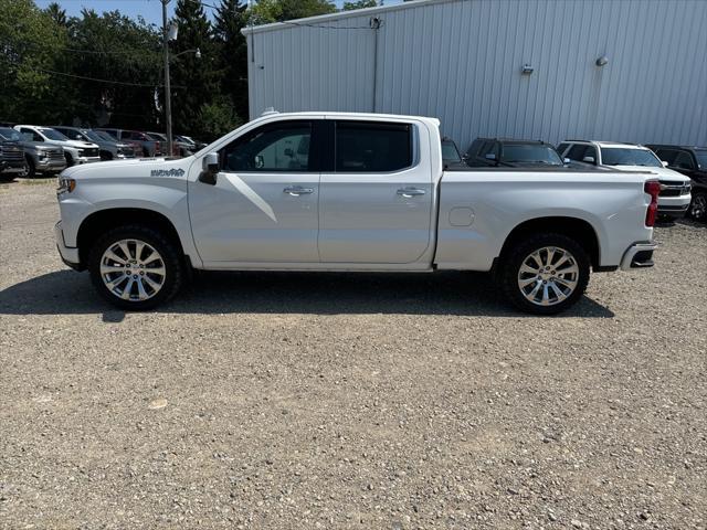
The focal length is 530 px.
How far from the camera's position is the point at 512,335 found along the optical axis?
15.4 feet

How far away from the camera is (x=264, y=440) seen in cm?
302

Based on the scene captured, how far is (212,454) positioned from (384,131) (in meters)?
3.33

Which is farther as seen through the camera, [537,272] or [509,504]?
[537,272]

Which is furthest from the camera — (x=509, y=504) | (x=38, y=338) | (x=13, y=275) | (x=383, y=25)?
(x=383, y=25)

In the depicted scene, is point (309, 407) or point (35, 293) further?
point (35, 293)

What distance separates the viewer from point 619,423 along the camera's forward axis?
129 inches

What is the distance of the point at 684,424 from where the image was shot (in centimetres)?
328

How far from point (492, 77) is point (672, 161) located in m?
6.17

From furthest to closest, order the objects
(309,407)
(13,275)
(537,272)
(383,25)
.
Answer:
(383,25) > (13,275) > (537,272) > (309,407)

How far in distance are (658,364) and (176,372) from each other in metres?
3.71

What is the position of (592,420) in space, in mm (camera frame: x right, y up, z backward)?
(1502, -975, -3311)

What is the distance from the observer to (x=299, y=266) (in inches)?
200

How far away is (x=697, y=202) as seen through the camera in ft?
40.1

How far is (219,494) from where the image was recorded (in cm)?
256

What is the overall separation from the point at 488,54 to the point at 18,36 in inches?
1825

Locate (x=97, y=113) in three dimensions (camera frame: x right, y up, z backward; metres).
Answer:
(-25.17, 14.95, -51.88)

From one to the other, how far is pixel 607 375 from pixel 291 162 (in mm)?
3210

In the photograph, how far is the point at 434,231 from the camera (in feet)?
16.2

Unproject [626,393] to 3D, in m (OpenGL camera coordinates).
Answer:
(1.90, -0.89, -3.66)

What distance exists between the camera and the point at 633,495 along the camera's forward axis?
103 inches

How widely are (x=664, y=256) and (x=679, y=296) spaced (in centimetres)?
265
